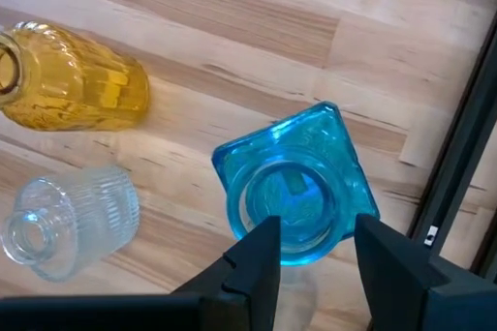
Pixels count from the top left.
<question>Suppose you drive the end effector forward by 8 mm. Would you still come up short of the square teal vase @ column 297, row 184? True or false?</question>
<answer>true</answer>
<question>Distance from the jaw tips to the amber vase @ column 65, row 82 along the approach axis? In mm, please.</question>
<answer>76</answer>
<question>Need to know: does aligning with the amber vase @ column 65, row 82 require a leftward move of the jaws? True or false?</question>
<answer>true</answer>
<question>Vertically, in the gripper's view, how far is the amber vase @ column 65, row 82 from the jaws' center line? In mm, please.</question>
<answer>up by 43</answer>
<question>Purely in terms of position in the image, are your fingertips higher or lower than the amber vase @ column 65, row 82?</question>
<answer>lower</answer>
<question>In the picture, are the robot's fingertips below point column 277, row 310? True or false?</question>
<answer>false</answer>
